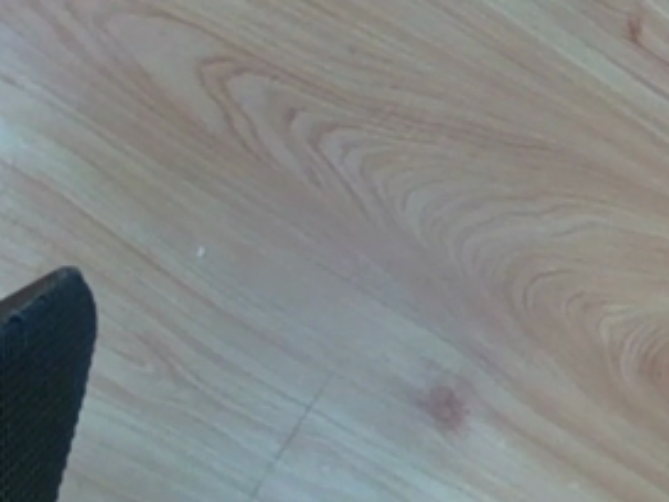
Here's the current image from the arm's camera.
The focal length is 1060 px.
Query: what is distance of point [185, 79] to the camera
In cm, please.
Result: 31.8
Query: I need the actual distance from point [387, 161] to point [392, 392], not the on-screen one. In cm, please.
Result: 7.4
Query: How far does the camera sit from point [480, 365]? In cm, please.
Result: 35.2
Query: Where along the depth axis is point [392, 392], counting from the camera? In cm, please.
Result: 34.6
Query: Need depth of point [522, 498] from the camera. In cm, please.
Result: 36.2
